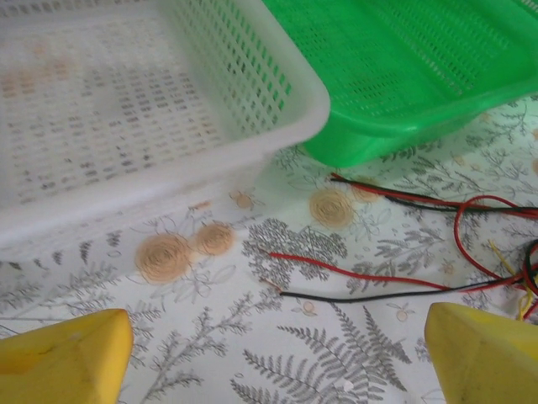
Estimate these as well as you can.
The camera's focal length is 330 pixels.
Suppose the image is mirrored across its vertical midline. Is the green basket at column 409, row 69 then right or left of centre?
left
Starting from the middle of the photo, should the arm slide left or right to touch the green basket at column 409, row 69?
right
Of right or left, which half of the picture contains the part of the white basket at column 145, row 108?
left
